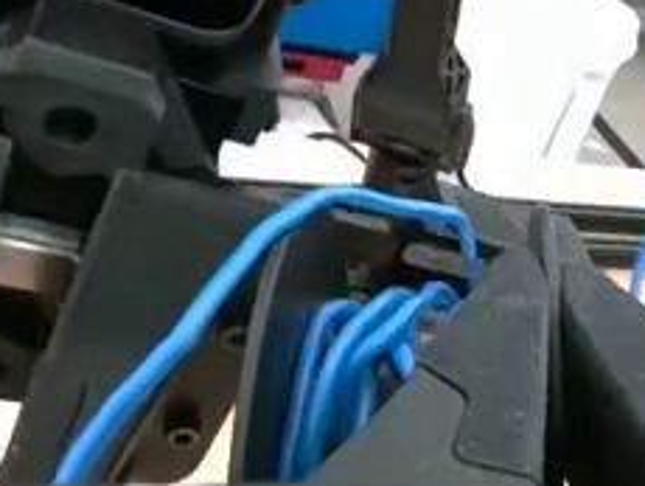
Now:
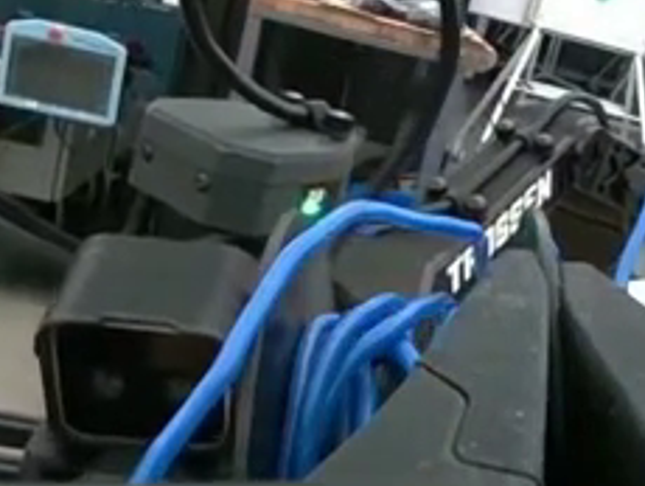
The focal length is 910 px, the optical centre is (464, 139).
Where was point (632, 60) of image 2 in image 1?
out of view
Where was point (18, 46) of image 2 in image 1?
out of view
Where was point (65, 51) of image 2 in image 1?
out of view
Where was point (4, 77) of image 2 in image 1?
out of view
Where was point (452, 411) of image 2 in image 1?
on the gripper
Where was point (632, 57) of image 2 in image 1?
out of view
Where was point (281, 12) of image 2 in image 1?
out of view
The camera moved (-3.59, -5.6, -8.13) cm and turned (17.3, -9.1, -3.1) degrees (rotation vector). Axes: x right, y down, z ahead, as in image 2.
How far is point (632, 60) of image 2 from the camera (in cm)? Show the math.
In image 1: out of view, so can't triangulate
Depth by eye ≈ 521.3 cm
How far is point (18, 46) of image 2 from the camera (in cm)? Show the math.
In image 1: out of view, so can't triangulate
Depth by eye ≈ 221.4 cm
